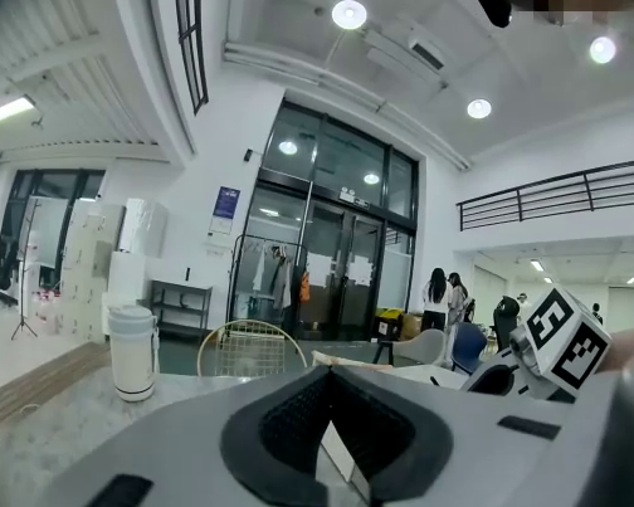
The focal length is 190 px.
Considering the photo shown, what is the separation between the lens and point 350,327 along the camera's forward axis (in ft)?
10.891

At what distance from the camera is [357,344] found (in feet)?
10.543

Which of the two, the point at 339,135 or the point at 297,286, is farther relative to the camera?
the point at 339,135

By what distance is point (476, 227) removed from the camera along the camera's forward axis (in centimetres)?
366.2

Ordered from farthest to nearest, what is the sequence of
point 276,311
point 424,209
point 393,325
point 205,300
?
point 424,209
point 393,325
point 276,311
point 205,300

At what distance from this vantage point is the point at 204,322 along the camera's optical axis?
2.250 m

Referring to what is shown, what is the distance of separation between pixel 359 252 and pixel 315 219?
102.1 centimetres

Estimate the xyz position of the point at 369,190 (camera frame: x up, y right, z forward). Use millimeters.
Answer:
(1315, 1060, 3778)

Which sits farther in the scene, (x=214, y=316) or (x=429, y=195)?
(x=429, y=195)

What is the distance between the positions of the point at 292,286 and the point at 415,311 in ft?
8.546

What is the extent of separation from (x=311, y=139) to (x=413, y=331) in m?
4.144

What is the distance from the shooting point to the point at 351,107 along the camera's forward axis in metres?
3.387

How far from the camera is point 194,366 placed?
62.45 inches

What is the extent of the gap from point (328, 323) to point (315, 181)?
2561 millimetres

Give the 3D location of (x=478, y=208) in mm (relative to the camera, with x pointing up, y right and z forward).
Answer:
(1189, 3831, 3663)

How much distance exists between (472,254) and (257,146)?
558.3 cm

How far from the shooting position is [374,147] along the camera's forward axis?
3938 millimetres

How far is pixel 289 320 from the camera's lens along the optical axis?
9.752ft

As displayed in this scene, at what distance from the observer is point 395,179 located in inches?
160.35

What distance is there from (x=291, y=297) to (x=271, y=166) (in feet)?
7.300

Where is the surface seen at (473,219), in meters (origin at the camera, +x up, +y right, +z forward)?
(0.914, 3.746, 3.761)

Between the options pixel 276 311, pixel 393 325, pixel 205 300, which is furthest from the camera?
pixel 393 325

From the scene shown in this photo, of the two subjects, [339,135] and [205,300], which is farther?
[339,135]
